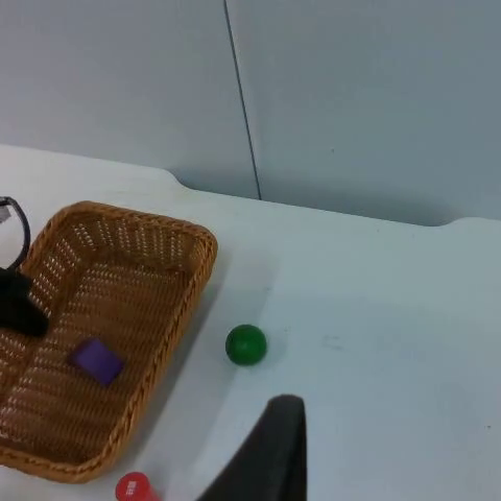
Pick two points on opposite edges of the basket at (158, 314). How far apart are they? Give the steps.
Actual span ≈ 30.3 cm
Edges: (27, 473), (141, 212)
Apparent span = sqrt((141 - 27)^2 + (473 - 212)^2) = 285 px
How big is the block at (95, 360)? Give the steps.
Actual span ≈ 5.0 cm
Edges: (78, 346), (116, 377)
Apparent span = sqrt((116 - 78)^2 + (377 - 346)^2) = 49 px
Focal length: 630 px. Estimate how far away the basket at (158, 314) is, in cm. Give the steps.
Distance from the camera = focal length * actual span / apparent span = 630 * 30.3 / 285 = 67.0 cm
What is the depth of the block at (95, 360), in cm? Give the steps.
Distance from the camera = focal length * actual span / apparent span = 630 * 5.0 / 49 = 64.3 cm
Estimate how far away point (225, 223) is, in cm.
82.9
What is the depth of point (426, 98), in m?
0.699
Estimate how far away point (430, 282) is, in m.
0.755
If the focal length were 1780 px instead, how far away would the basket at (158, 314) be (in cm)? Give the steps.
Distance from the camera = focal length * actual span / apparent span = 1780 * 30.3 / 285 = 189.2 cm
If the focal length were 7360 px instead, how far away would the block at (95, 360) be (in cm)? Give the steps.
Distance from the camera = focal length * actual span / apparent span = 7360 * 5.0 / 49 = 751.0 cm
